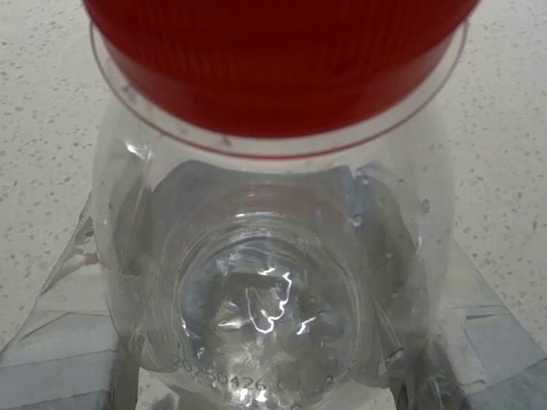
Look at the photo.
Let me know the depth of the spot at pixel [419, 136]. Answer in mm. 275mm
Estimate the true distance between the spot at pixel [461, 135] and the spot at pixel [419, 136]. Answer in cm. 3.3cm
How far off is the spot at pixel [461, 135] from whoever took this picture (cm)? 29.2cm
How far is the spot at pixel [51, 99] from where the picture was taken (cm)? 27.8cm
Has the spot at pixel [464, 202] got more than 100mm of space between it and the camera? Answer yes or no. yes
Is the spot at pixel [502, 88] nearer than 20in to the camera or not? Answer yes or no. yes
